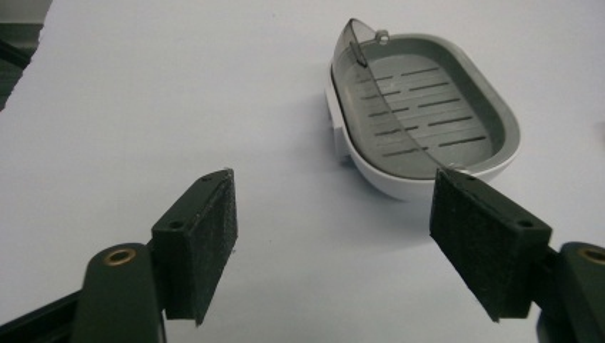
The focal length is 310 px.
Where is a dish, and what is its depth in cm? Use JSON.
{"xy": [430, 116], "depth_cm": 18.4}
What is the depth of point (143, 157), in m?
0.182
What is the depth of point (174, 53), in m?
0.253
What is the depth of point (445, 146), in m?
0.168
